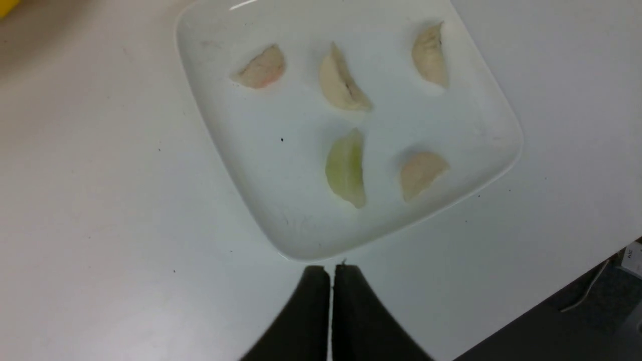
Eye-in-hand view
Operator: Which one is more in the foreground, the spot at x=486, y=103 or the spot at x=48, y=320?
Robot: the spot at x=48, y=320
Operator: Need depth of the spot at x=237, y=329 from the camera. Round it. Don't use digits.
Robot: thirty-three centimetres
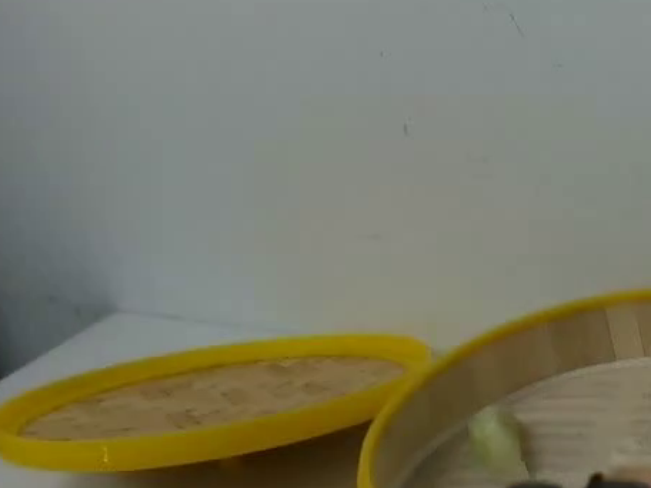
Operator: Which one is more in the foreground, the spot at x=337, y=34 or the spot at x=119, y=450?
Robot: the spot at x=119, y=450
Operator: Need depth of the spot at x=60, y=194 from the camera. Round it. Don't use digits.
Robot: one hundred eleven centimetres
